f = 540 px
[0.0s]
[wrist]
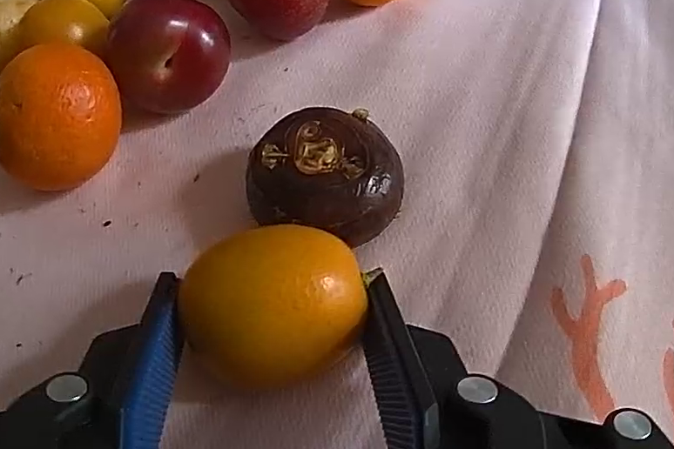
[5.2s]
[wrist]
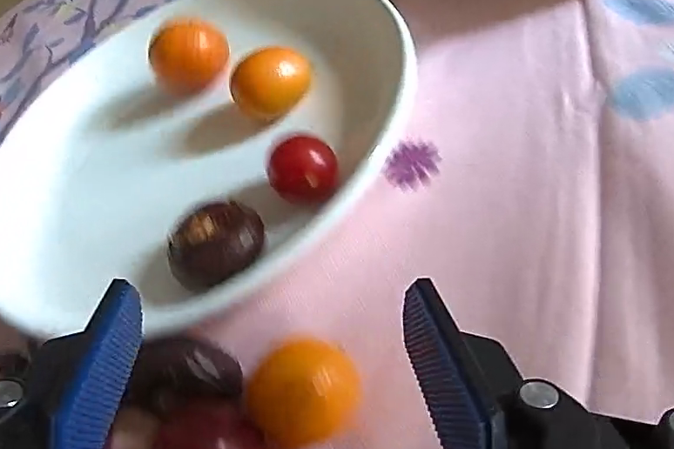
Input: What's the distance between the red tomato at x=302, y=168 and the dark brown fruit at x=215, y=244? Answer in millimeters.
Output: 44 mm
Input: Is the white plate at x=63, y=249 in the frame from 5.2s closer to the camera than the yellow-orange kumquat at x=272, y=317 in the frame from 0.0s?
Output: no
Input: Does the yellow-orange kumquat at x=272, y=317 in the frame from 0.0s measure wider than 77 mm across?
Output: no
